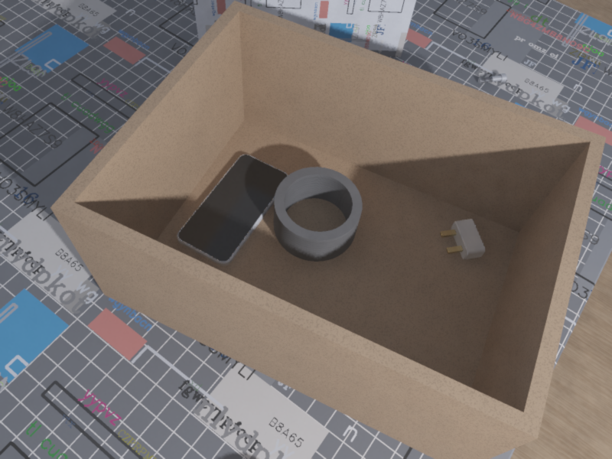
Prompt: Depth estimate for the plug @ (465, 239), please. (in millimetres) A rough figure will do. Answer in JSON.
Response: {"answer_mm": 617}

Prompt: What's farther from the viewpoint: the bolt @ (493, 79) or the point at (449, 281)? Answer in JSON.
Response: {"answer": "bolt @ (493, 79)"}

Prompt: From the camera, how far is the point at (479, 315)? (in millimetres) A rough figure will do. Answer in JSON.
Response: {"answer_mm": 590}

Prompt: the phone @ (232, 209) further than 380 millimeters from cam
Answer in JSON.
Response: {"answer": true}

Prompt: How far from the camera would you say the point at (299, 33) is? (in millimetres) A rough figure will do. Answer in JSON.
Response: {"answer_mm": 559}

Prompt: Between the point at (326, 314) and the point at (310, 370), which is at greater depth? Answer in JSON.
Response: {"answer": "point at (326, 314)"}

Prompt: Which is closer to the camera if you compare the point at (392, 228) and the point at (515, 152)? Answer in JSON.
Response: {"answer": "point at (515, 152)"}

Prompt: Based on this photo, what's the distance between the plug @ (465, 239) and the bolt @ (493, 79)? (in millimetres) A rough figure will do. Answer in JSON.
Response: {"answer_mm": 291}

